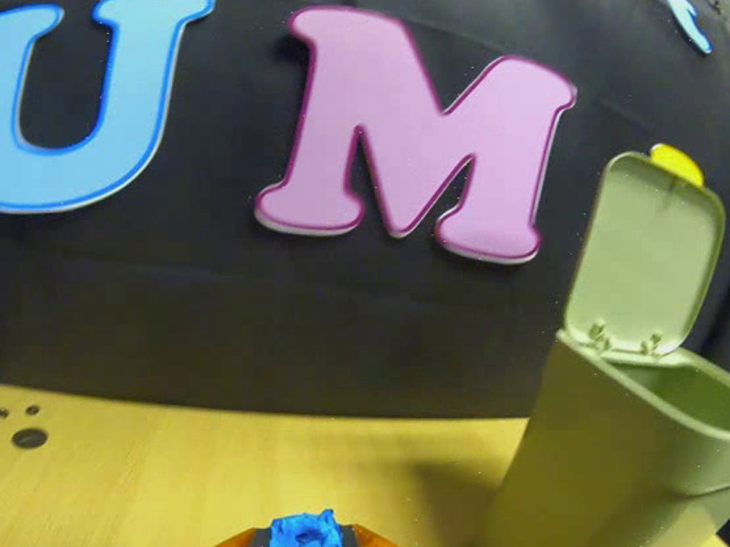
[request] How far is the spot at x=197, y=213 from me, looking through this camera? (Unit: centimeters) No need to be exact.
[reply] 46
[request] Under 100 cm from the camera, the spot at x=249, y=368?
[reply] yes
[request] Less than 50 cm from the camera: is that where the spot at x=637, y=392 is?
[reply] yes
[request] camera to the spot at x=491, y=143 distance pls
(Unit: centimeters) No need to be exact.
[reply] 49
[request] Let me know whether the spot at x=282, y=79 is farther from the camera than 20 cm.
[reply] yes
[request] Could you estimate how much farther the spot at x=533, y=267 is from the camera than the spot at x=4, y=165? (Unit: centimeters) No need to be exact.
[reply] 19
